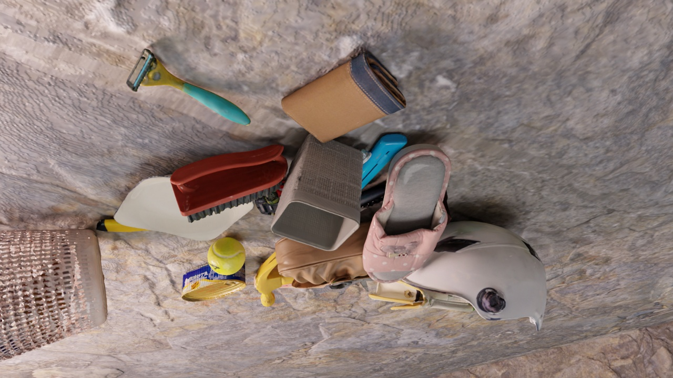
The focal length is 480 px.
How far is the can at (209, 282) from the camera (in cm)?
96.5
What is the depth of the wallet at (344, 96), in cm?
53.9
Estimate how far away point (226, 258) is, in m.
0.808
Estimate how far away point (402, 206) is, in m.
0.672
